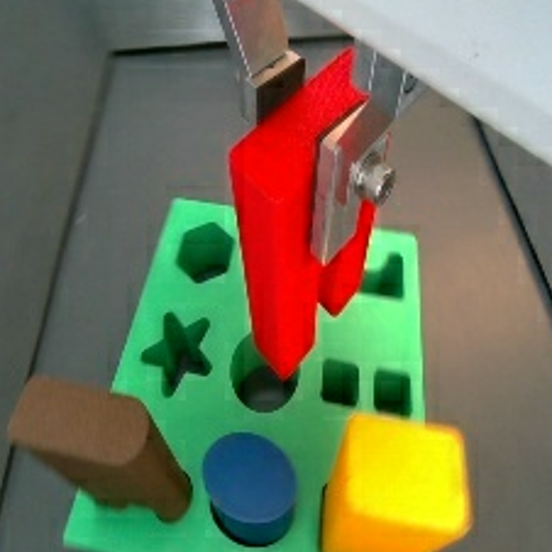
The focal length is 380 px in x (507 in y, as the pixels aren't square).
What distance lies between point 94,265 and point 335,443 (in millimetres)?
283

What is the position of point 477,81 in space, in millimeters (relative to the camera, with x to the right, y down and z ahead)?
(36, -26, 68)

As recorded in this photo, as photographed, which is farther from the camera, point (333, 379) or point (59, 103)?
point (59, 103)

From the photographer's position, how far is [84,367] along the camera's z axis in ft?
1.13

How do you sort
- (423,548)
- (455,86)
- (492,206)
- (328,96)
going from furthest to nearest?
1. (492,206)
2. (423,548)
3. (328,96)
4. (455,86)

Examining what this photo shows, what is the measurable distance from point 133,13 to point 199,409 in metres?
0.48

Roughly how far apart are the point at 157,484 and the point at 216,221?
0.20 m

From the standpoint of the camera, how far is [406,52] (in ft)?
0.24

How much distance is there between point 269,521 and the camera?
197 mm

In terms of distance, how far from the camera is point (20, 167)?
1.286ft

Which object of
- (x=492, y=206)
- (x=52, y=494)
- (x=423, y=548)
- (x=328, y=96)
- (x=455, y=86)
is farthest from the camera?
(x=492, y=206)

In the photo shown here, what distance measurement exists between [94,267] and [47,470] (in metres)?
0.15

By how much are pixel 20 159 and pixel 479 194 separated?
50.1cm

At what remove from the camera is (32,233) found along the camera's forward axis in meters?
0.38

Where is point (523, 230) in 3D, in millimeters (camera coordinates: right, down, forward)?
(270, -37, 413)

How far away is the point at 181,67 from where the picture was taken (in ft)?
1.83

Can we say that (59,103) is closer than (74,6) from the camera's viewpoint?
Yes

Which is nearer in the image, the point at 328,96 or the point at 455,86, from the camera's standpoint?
the point at 455,86

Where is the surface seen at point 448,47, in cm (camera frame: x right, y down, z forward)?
(3.1, -3.1, 6.9)

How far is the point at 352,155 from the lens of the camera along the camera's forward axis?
10.8 cm

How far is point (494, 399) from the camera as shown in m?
0.33

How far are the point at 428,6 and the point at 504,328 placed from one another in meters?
0.35

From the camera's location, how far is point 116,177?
1.494 feet
